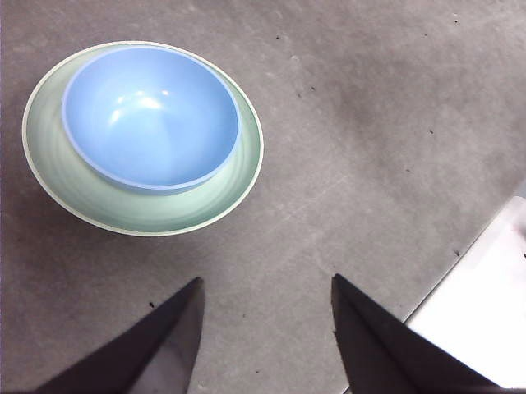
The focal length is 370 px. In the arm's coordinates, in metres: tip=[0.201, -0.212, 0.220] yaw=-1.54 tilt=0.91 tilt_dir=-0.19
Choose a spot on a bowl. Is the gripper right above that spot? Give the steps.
Bowl: at (150, 116)
Where the gripper would land: (200, 360)
Offset right in the picture ≈ -0.069 m
Offset up in the picture ≈ 0.208 m
Picture right, in the arm's axes = (cos(yaw), sin(yaw)) = (cos(-1.54), sin(-1.54)) = (0.031, -1.000)
Picture up, in the arm's axes = (-sin(yaw), cos(yaw)) = (1.000, 0.031)
Move = offset right × picture right + offset up × picture up = -0.069 × (0.031, -1.000) + 0.208 × (1.000, 0.031) = (0.206, 0.075) m
Target = tip + move = (0.201, -0.212) + (0.206, 0.075) = (0.407, -0.137) m
Length of the move = √(0.206² + 0.075²) = 0.219 m
Lined up (within 0.02 m)? 0.219 ≥ 0.02, so no
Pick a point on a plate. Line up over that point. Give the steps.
Plate: at (131, 209)
Where the gripper would land: (200, 360)
Offset right in the picture ≈ -0.069 m
Offset up in the picture ≈ 0.110 m
Picture right, in the arm's axes = (cos(yaw), sin(yaw)) = (cos(-1.54), sin(-1.54)) = (0.031, -1.000)
Picture up, in the arm's axes = (-sin(yaw), cos(yaw)) = (1.000, 0.031)
Move = offset right × picture right + offset up × picture up = -0.069 × (0.031, -1.000) + 0.110 × (1.000, 0.031) = (0.108, 0.072) m
Target = tip + move = (0.201, -0.212) + (0.108, 0.072) = (0.309, -0.140) m
Length of the move = √(0.108² + 0.072²) = 0.130 m
Lined up before moving (within 0.02 m)? 0.130 ≥ 0.02, so no
